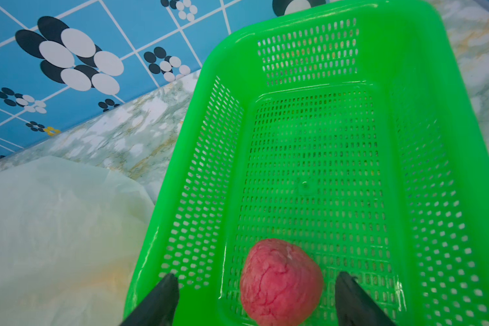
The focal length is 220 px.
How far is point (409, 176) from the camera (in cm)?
22.0
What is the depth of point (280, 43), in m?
0.30
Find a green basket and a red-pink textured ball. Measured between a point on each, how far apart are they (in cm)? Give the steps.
Green basket: at (467, 139), depth ≈ 15.1 cm
Red-pink textured ball: at (280, 284), depth ≈ 17.3 cm
Difference in the image plane ≈ 16.5 cm
Depth difference = 17.3 - 15.1 = 2.2 cm
Distance = √(difference in the image plane² + depth difference²) = √(16.5² + 2.2²) = 16.6 cm
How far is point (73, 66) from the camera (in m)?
0.47
